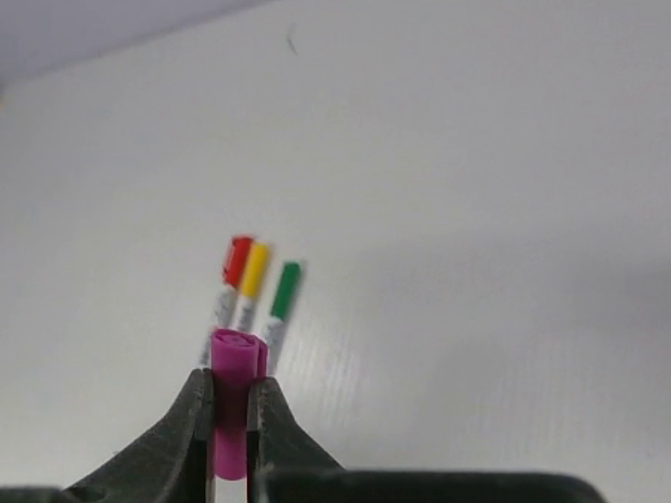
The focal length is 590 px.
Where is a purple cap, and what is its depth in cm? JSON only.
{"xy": [238, 353], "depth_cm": 14.0}
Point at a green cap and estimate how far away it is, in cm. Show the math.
Pixel: (290, 274)
Edges: (277, 318), (294, 262)
Apparent span = √((294 − 277)² + (318 − 262)²) = 59 px
Actual span ≈ 4.1 cm
Distance from the camera = focal length × actual span ÷ apparent span = 590 × 4.1 ÷ 59 = 41.0 cm
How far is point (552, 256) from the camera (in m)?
0.325
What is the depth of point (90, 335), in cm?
51.4
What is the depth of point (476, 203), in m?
0.361
